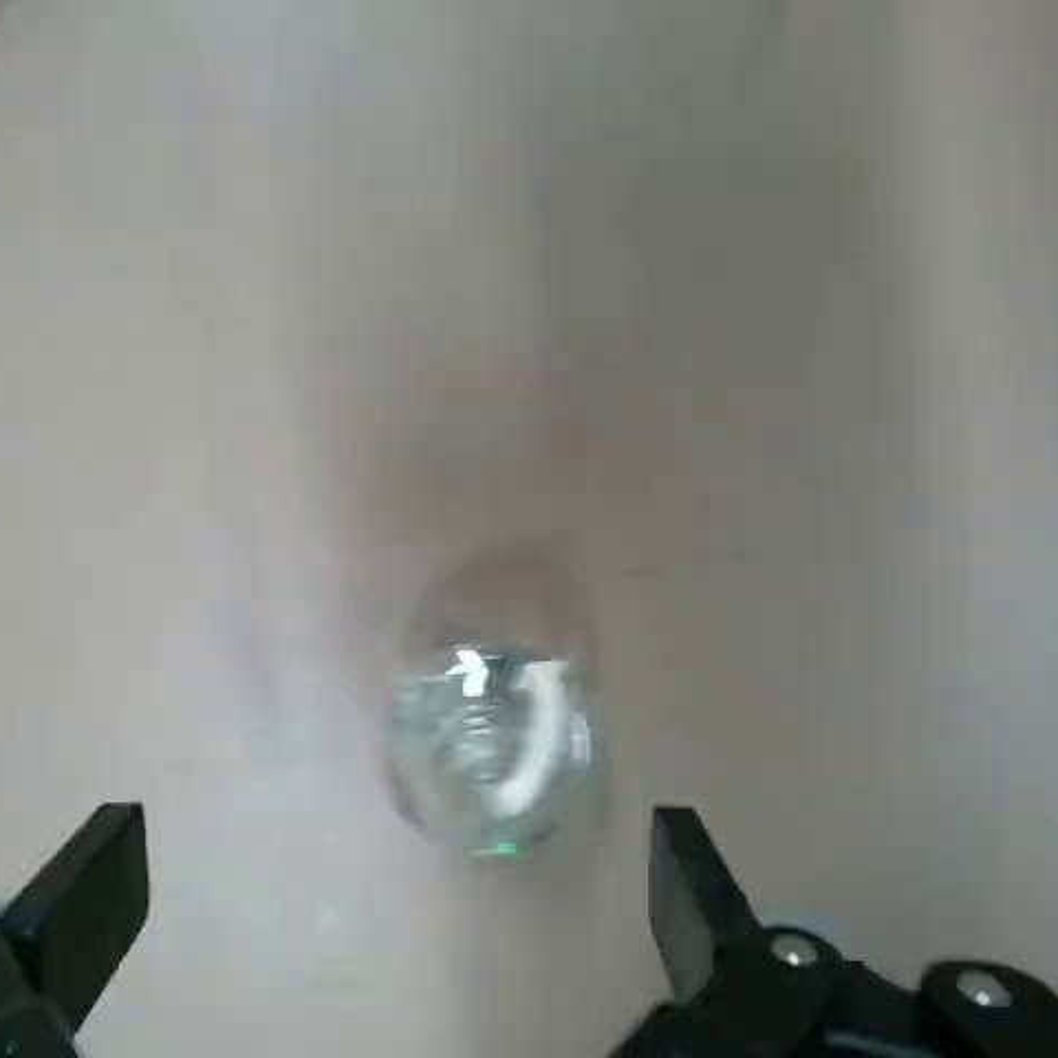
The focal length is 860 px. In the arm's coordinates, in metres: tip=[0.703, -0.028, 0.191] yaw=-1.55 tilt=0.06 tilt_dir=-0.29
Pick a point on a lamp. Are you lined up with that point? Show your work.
Lamp: at (492, 741)
Where the gripper would land: (428, 633)
Offset right in the picture ≈ 0.025 m
Offset up in the picture ≈ -0.044 m
Picture right, in the arm's axes = (cos(yaw), sin(yaw)) = (cos(-1.55), sin(-1.55)) = (0.021, -1.000)
Picture up, in the arm's axes = (-sin(yaw), cos(yaw)) = (1.000, 0.021)
Move = offset right × picture right + offset up × picture up = 0.025 × (0.021, -1.000) + (-0.044) × (1.000, 0.021) = (-0.043, -0.026) m
Target = tip + move = (0.703, -0.028) + (-0.043, -0.026) = (0.660, -0.054) m
Distance to move = √((-0.043)² + (-0.026)²) = 0.050 m
Lined up (within 0.02 m)? 0.050 ≥ 0.02, so no
